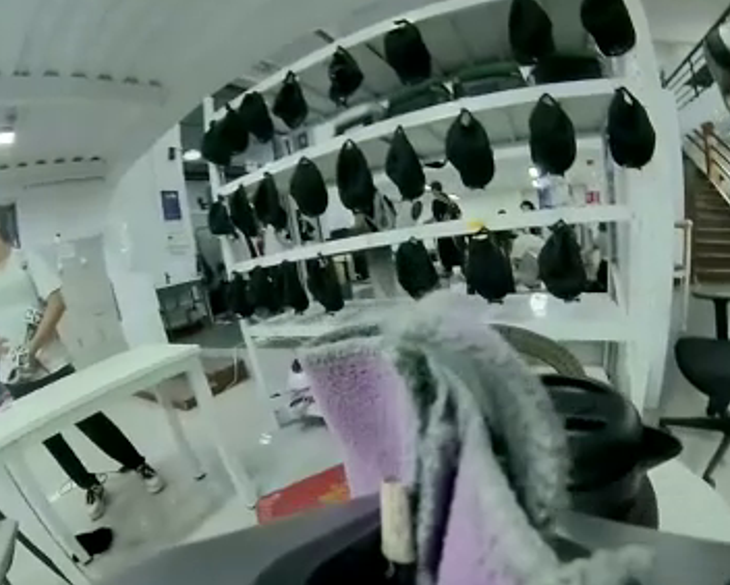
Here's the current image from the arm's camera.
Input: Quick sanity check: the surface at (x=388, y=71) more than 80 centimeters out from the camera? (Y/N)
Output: Y
